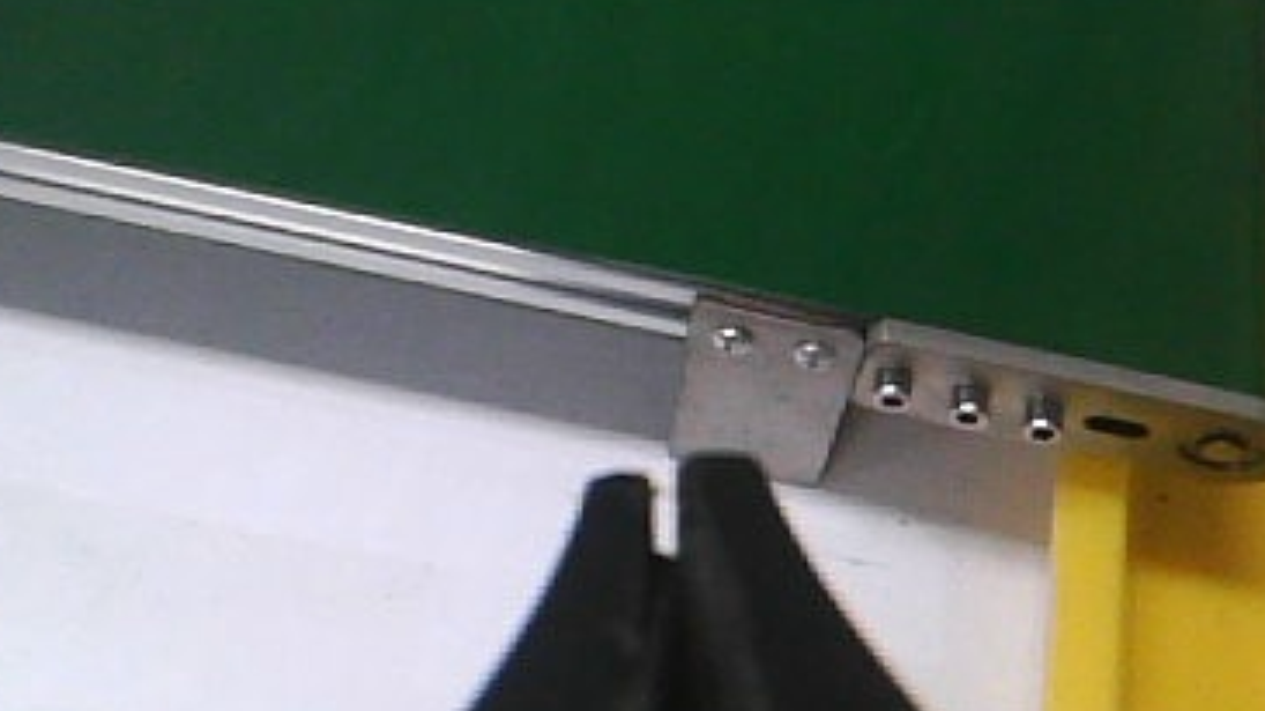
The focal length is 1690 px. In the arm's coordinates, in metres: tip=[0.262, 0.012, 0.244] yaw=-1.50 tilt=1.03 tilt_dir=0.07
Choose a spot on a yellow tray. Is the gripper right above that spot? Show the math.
Yellow tray: pixel (1211, 674)
Where the gripper would land: below the image
Offset right in the image ≈ 0.108 m
Offset up in the image ≈ 0.080 m
Image right, in the arm's axes = (cos(yaw), sin(yaw)) = (cos(-1.50), sin(-1.50)) = (0.071, -0.997)
Image up, in the arm's axes = (-sin(yaw), cos(yaw)) = (0.997, 0.071)
Move = offset right * image right + offset up * image up = 0.108 * (0.071, -0.997) + 0.080 * (0.997, 0.071) = (0.087, -0.102) m
Target = tip + move = (0.262, 0.012) + (0.087, -0.102) = (0.349, -0.090) m
Distance to move = sqrt(0.087^2 + (-0.102)^2) = 0.134 m
Lined up (within 0.02 m)? 0.134 >= 0.02, so no
